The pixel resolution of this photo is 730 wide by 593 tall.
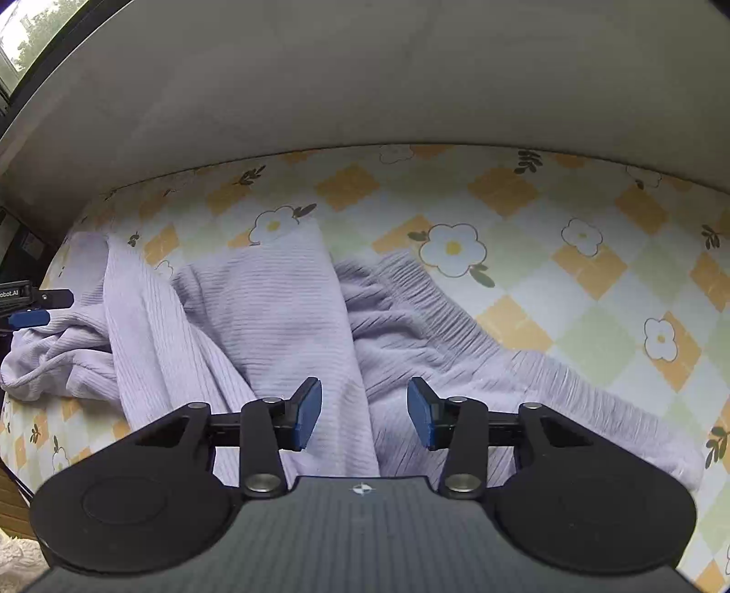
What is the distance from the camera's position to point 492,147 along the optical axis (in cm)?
32.9

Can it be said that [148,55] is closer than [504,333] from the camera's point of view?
No

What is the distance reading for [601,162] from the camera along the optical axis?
0.29 meters

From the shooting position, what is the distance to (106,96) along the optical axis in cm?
30.4

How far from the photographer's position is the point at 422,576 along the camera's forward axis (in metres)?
0.04

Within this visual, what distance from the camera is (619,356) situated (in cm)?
20.0

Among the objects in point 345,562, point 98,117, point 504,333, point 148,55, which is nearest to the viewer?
point 345,562

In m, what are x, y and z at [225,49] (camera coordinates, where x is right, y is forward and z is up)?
(-0.138, 0.260, 0.257)

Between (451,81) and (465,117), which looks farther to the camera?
(465,117)

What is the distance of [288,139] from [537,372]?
36.3 centimetres

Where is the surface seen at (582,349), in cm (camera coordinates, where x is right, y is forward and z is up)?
(16.4, 21.2, -3.6)

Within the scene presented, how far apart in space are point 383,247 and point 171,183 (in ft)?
1.20

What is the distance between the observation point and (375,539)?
0.04 metres

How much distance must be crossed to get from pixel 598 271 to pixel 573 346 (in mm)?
81

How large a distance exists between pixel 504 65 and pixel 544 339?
0.24 m

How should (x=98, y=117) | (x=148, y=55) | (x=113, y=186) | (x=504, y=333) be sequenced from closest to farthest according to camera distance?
(x=504, y=333)
(x=148, y=55)
(x=98, y=117)
(x=113, y=186)

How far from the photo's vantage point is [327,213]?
334mm

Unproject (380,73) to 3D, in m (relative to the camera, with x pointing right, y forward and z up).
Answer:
(0.019, 0.276, 0.217)

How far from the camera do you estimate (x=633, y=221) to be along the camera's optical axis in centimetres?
25.4

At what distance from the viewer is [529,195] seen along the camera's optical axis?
293 millimetres

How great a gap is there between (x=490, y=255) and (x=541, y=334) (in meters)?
0.08

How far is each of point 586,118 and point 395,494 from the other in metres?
0.37

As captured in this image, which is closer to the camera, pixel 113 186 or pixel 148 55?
pixel 148 55
